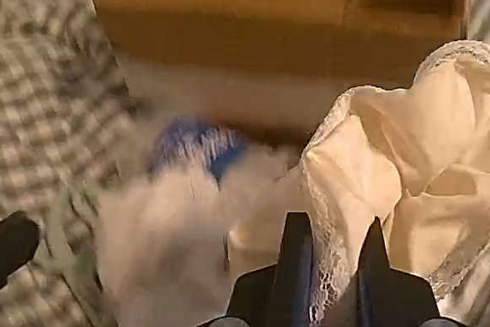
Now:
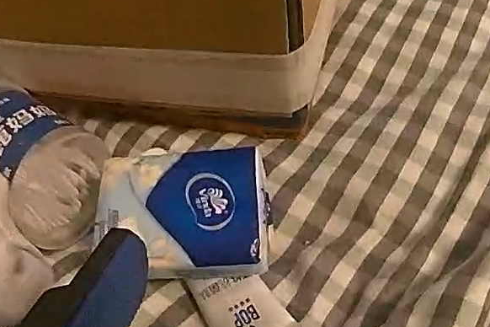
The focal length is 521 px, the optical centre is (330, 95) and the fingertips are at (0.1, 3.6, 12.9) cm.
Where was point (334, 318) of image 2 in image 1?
[480, 299]
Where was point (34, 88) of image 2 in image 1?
[203, 114]
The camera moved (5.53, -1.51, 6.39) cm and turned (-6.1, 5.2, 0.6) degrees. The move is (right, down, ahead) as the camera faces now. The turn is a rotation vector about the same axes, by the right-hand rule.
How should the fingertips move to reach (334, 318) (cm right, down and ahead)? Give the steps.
In image 1: (480, 299)
Lens distortion: too large to triangulate
Estimated depth: about 20.6 cm
Right of the camera: about 0.2 cm
Down from the camera: about 9.4 cm
Offset = (right, down, depth) - fingertips = (0.2, 9.4, 20.6) - (0.1, 3.6, 12.9) = (0.1, 5.8, 7.7) cm
If I closed now, would that point be between the fingertips? no
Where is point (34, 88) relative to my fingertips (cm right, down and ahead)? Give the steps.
In image 1: (203, 114)
Lens distortion: too large to triangulate
Estimated depth: about 25.7 cm
Right of the camera: about -16.6 cm
Down from the camera: about -0.4 cm
Offset = (right, down, depth) - fingertips = (-16.6, -0.4, 25.7) - (0.1, 3.6, 12.9) = (-16.7, -4.0, 12.8) cm
If I closed now, would that point be between the fingertips? no
